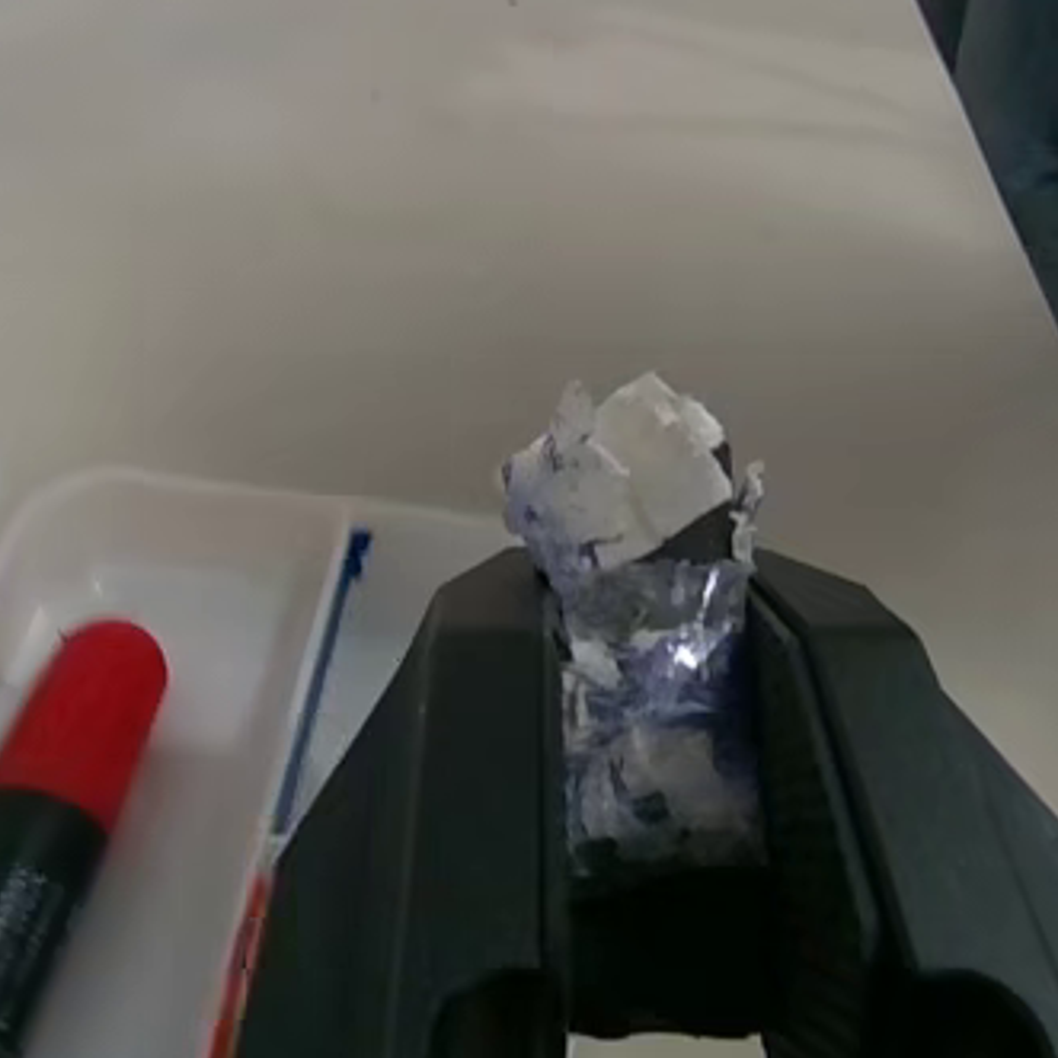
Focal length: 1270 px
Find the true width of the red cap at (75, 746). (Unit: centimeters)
Best guess: 1.7 centimeters.
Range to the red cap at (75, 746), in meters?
About 0.174 meters from the camera.
